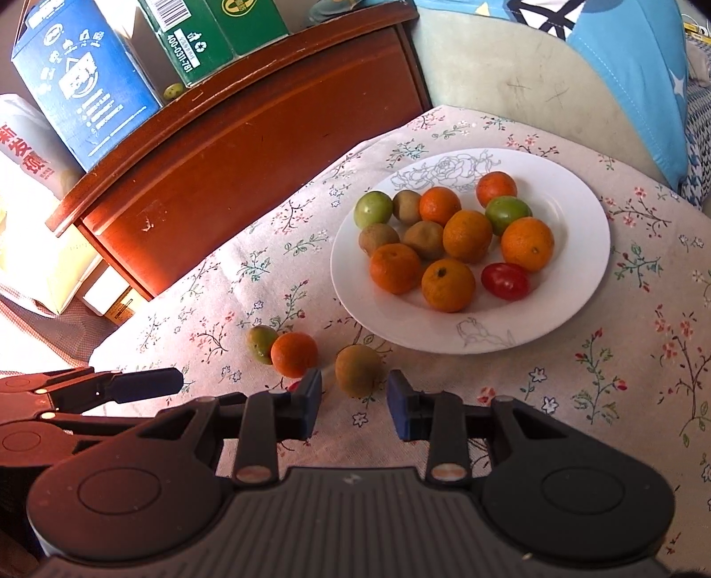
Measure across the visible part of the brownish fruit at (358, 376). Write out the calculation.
Actual size ≈ 3.1 cm
Endpoints: (358, 343), (358, 398)
Size in pixels = 398 - 343 = 55 px
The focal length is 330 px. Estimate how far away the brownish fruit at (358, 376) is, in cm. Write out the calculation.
Depth = focal length × actual size / size in pixels = 330 × 3.1 / 55 = 18.6 cm
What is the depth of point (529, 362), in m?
0.16
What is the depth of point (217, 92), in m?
0.26
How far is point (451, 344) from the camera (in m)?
0.17
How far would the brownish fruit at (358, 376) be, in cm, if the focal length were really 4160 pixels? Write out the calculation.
Depth = focal length × actual size / size in pixels = 4160 × 3.1 / 55 = 234.5 cm
